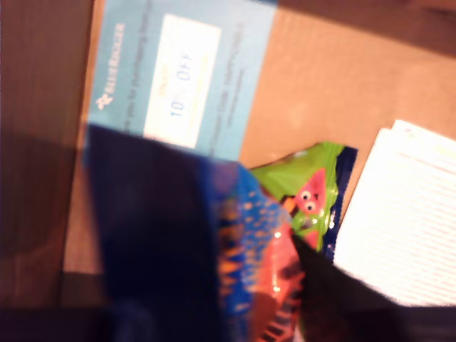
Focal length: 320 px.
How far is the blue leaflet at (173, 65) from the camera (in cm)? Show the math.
Actual size: about 6.2 cm
Endpoints: (98, 52), (257, 80)
Size in the image = sqrt((257 - 98)^2 + (80 - 52)^2) = 161 px
Distance = focal length * actual size / size in the image = 320 * 6.2 / 161 = 12.3 cm
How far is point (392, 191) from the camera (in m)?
0.15
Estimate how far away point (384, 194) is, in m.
0.15
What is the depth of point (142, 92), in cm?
12.7
